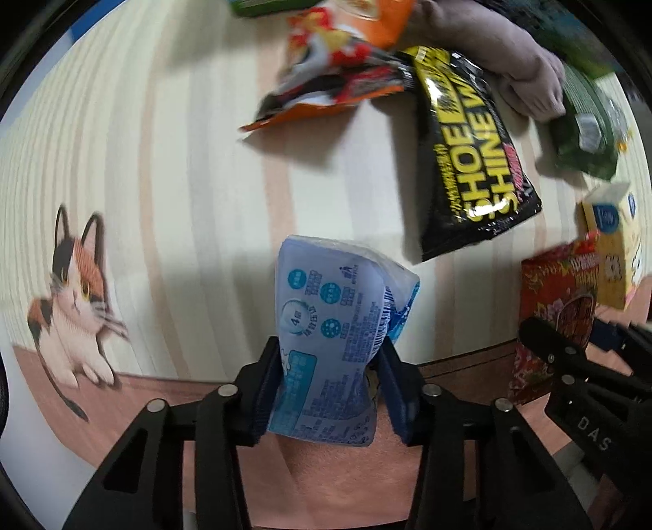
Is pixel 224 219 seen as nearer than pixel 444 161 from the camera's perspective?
No

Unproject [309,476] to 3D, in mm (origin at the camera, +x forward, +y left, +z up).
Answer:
(158, 15, -167)

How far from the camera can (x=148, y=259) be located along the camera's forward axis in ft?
0.401

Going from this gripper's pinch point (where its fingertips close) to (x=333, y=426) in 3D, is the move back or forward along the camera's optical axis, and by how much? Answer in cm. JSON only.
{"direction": "back", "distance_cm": 3.9}

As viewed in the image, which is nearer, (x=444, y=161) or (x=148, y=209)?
(x=444, y=161)

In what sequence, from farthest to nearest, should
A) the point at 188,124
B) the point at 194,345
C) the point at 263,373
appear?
the point at 194,345
the point at 188,124
the point at 263,373

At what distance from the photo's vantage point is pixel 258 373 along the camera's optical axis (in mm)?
81

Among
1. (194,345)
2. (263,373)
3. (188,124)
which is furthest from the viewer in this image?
(194,345)

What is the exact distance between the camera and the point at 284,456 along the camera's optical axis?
152 mm

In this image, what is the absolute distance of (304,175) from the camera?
0.375 feet

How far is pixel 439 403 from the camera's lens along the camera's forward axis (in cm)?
6.3

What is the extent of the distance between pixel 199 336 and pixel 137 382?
0.091 m

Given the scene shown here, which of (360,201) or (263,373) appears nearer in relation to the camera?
(263,373)

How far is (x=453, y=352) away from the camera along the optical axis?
5.22 inches

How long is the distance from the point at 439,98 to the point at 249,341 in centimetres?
15.7

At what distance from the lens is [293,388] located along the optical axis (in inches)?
3.48

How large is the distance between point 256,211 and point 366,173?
0.058m

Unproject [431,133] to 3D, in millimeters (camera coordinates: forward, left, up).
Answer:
(88, -44, 61)

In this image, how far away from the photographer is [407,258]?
0.122 m

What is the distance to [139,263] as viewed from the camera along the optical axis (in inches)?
4.83

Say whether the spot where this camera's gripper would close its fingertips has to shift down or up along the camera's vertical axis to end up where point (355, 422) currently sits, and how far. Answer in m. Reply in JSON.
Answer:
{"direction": "down", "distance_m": 0.027}

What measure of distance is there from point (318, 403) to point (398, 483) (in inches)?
6.69

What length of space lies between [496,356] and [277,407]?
141 millimetres

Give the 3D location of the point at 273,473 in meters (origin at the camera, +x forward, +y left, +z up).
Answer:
(0.158, 0.046, -0.167)

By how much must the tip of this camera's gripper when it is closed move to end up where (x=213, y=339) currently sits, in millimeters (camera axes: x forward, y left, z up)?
(2, 67, -3)

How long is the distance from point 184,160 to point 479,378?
0.228 m

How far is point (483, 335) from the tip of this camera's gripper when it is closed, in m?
0.097
